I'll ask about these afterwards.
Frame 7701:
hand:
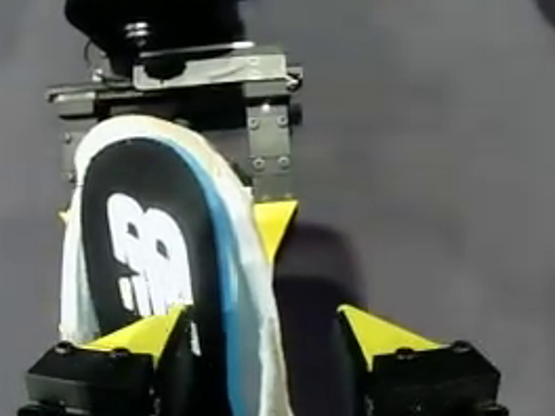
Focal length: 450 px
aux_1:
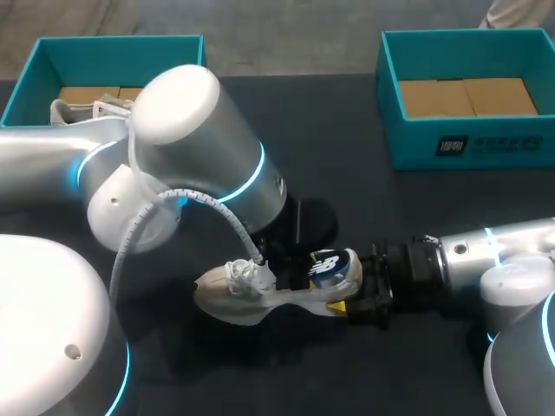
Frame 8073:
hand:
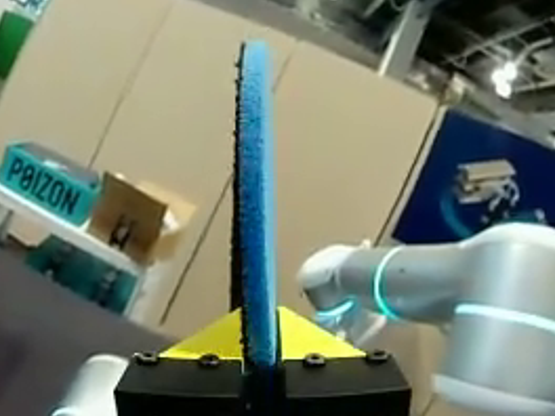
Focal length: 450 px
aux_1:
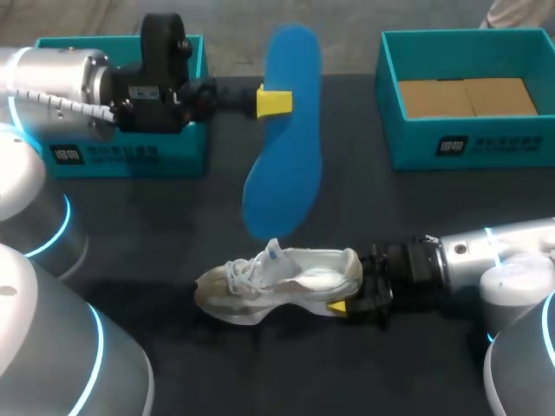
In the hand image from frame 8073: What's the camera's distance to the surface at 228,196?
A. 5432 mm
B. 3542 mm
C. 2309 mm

C

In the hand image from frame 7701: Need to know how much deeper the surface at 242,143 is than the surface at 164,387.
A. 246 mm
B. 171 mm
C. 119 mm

B

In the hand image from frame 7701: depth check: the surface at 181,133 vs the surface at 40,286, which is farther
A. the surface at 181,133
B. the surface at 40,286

B

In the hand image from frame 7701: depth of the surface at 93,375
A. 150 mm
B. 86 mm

B

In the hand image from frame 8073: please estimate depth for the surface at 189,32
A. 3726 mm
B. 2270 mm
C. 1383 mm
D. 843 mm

B

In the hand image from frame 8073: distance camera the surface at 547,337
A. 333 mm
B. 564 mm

A

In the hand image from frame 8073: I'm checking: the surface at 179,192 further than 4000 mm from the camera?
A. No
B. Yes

A

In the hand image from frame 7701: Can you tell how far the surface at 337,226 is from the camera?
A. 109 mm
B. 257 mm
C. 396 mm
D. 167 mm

B

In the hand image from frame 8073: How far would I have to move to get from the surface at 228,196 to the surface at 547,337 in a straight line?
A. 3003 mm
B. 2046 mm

B

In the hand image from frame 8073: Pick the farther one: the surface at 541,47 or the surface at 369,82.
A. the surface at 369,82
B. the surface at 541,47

B

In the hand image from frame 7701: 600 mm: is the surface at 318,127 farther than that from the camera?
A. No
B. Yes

A

